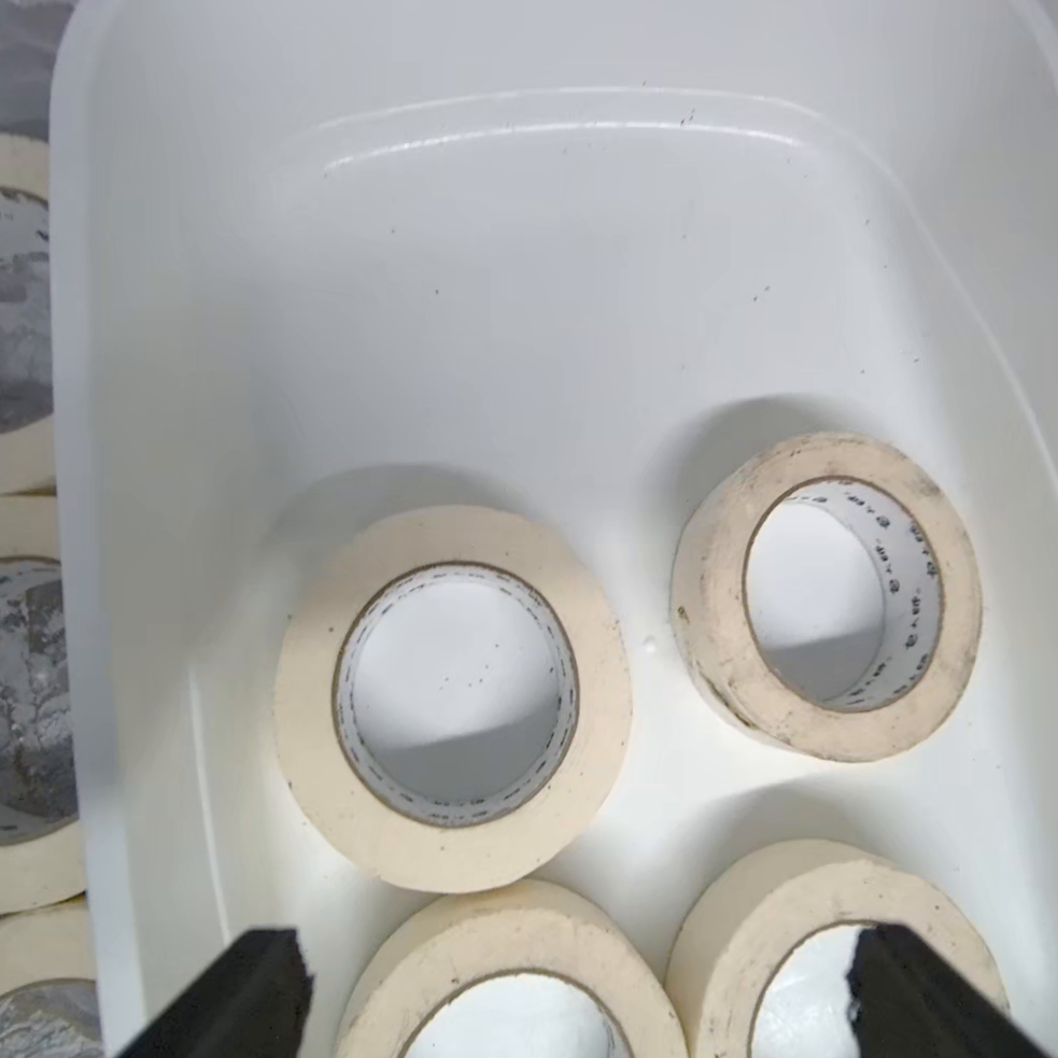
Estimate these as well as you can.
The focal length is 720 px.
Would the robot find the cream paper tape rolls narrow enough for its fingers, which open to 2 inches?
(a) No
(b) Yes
a
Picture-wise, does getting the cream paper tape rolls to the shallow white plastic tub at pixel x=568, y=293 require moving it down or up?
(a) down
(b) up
b
